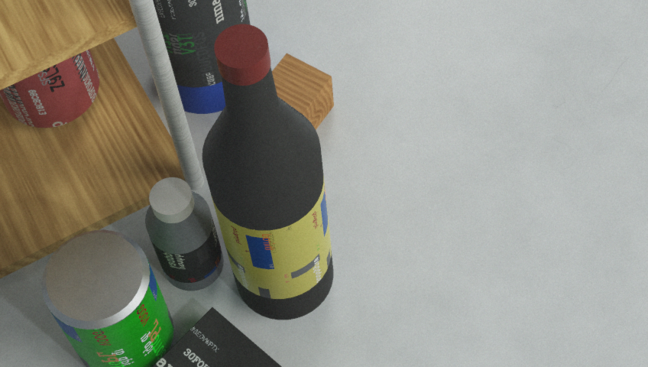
the can @ (108, 300) ↔ the bottle @ (267, 185) distance: 14.9 centimeters
lens-to-pixel (400, 288) distance: 91.0 centimeters
depth of the can @ (108, 300): 79.7 centimeters
the bottle @ (267, 185) camera depth: 73.1 centimeters
extra camera distance pixel (126, 89) compared to pixel (92, 349): 17.0 centimeters
depth of pixel (415, 20): 103.3 centimeters
lens-to-pixel (590, 137) distance: 96.7 centimeters
pixel (209, 268) depth from viewpoint: 89.9 centimeters
